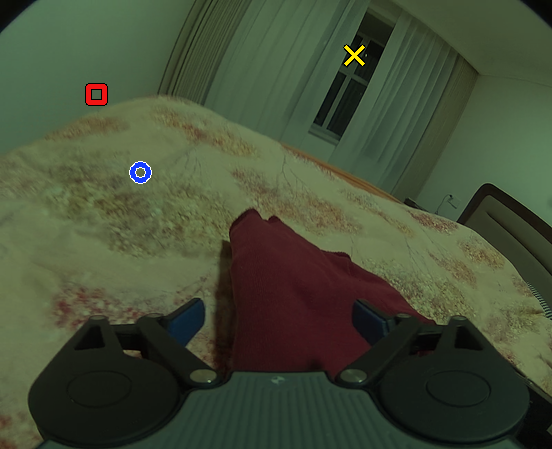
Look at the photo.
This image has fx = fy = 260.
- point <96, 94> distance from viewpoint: 1.231 m
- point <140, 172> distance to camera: 0.340 m
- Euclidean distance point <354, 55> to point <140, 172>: 3.543 m
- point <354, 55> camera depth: 2.695 m
